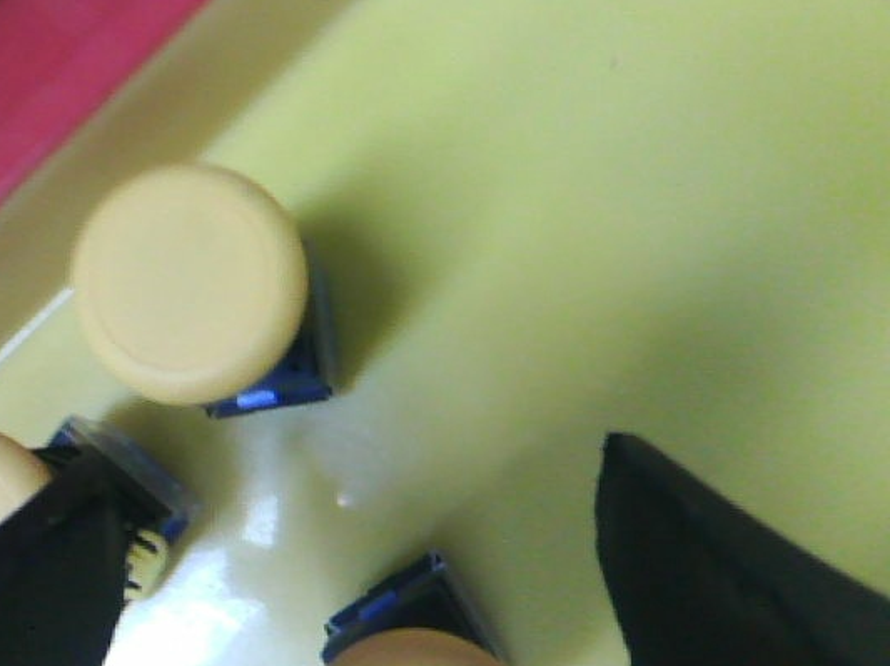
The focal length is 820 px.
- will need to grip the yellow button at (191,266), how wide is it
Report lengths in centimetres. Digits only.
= 4
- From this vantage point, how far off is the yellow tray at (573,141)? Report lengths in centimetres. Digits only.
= 20
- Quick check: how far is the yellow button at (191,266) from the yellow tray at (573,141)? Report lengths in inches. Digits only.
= 4
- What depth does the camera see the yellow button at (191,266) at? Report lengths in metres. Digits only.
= 0.13
